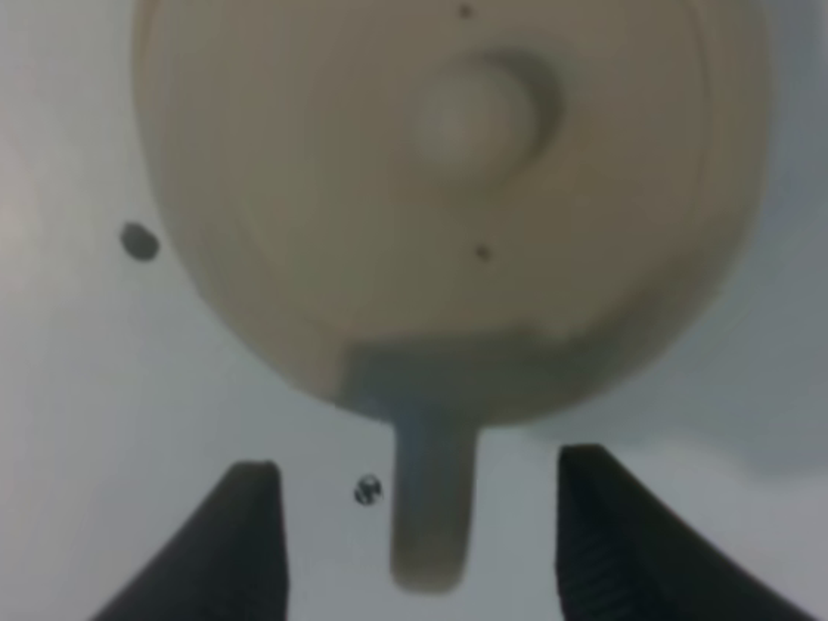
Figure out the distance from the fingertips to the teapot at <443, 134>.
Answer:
That's about 7.7 centimetres.
